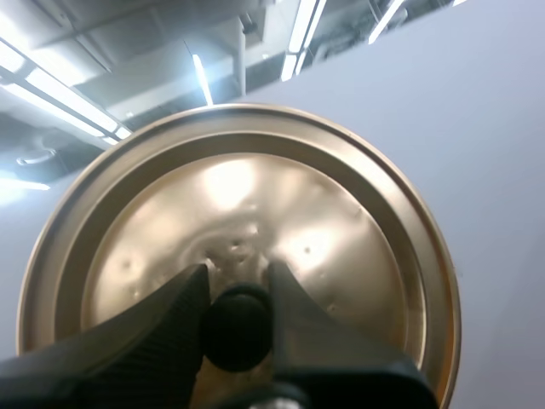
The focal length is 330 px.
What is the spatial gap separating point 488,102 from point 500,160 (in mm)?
81

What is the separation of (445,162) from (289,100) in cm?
22.1

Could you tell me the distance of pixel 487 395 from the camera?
0.412 metres

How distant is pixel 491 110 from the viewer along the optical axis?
0.446 metres

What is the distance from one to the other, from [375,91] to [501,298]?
0.314 metres

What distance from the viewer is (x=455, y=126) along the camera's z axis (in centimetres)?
44.3

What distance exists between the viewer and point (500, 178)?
43.6cm

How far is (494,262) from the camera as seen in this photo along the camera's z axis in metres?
0.427

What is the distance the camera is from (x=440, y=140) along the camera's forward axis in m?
0.439

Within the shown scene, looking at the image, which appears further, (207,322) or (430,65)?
(430,65)

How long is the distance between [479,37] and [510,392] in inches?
18.33

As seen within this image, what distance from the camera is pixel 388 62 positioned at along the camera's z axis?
0.432 meters

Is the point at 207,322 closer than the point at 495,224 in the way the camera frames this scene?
Yes

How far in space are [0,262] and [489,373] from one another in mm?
623

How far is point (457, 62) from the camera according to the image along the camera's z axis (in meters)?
0.445

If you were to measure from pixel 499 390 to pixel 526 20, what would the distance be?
1.622 ft

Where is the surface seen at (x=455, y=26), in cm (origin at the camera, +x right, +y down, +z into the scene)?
(23.8, -23.9, 44.2)

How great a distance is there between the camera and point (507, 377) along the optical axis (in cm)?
41.4

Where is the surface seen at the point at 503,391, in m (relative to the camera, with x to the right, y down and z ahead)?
(0.283, 0.236, 0.413)

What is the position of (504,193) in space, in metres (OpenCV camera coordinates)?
(0.299, -0.013, 0.434)

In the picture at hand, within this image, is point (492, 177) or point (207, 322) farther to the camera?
point (492, 177)
